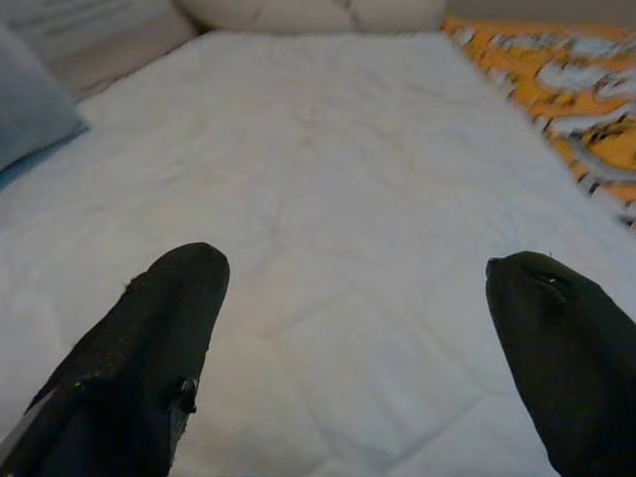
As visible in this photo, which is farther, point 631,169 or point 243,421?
point 631,169

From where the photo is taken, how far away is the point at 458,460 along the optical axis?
0.813 feet

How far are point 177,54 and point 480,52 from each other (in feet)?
2.186

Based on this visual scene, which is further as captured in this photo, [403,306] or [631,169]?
[631,169]

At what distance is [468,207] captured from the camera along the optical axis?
418 mm

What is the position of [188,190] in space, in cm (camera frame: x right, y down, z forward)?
(-13.5, -5.0, 43.5)

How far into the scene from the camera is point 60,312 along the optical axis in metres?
0.304

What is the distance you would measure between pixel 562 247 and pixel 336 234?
0.666 feet

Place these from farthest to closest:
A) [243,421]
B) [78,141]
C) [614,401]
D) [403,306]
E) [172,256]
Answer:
[78,141]
[403,306]
[243,421]
[172,256]
[614,401]

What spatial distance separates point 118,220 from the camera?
389 mm

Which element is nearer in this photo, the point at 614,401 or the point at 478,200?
the point at 614,401

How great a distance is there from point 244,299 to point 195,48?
84.3cm

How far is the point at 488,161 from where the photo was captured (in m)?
0.498

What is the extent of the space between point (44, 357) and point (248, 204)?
0.691 ft

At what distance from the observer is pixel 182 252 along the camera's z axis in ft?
0.311

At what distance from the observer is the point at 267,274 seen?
13.25 inches

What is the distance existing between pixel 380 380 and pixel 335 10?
1061 mm

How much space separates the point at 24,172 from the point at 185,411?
540 millimetres

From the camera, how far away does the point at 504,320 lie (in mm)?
92

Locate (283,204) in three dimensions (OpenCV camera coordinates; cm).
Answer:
(-3.4, -3.4, 41.7)

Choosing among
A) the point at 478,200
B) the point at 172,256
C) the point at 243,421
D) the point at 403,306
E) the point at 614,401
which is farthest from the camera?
the point at 478,200

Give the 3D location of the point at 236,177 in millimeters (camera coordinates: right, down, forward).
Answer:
(-89, -66, 459)

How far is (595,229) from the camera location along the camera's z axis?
15.28 inches
